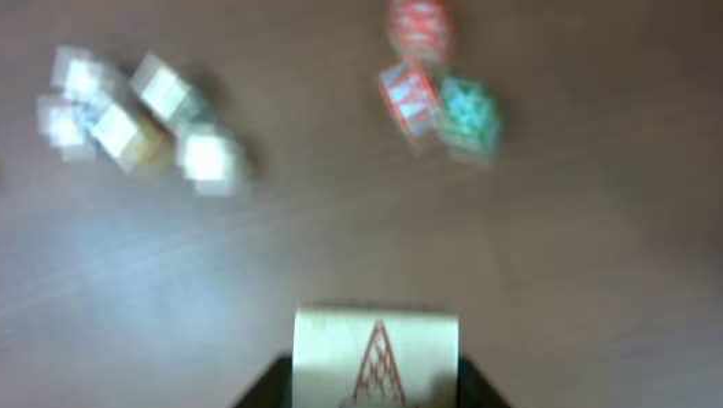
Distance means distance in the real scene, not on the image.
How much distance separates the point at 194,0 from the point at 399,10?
0.584 feet

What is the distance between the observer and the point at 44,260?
37.3 centimetres

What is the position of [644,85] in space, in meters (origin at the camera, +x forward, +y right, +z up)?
(0.294, 0.191, 0.080)

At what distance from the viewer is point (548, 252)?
0.975 feet

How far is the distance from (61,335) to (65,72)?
0.220 meters

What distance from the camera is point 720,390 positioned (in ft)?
0.886

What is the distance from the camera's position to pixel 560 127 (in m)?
0.302

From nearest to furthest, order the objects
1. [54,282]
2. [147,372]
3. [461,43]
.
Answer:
1. [461,43]
2. [147,372]
3. [54,282]

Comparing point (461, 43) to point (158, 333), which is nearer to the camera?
point (461, 43)

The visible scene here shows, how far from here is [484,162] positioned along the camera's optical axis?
31.0 centimetres

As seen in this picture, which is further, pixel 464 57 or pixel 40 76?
pixel 40 76

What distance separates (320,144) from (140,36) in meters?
0.182

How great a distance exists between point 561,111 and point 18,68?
1.470 feet

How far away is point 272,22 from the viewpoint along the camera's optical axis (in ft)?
1.150

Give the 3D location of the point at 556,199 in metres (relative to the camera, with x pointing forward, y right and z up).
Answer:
(0.299, 0.133, 0.003)

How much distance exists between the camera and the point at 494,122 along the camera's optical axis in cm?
31.1

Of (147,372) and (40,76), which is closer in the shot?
(147,372)

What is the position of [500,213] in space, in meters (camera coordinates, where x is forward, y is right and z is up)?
(0.306, 0.096, -0.007)

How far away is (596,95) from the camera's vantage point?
30.0 centimetres

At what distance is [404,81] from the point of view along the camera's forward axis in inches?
11.63

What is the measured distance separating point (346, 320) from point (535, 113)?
0.882ft

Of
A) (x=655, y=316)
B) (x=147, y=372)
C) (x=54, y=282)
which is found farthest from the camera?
(x=54, y=282)

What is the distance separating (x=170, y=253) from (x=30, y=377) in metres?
0.161
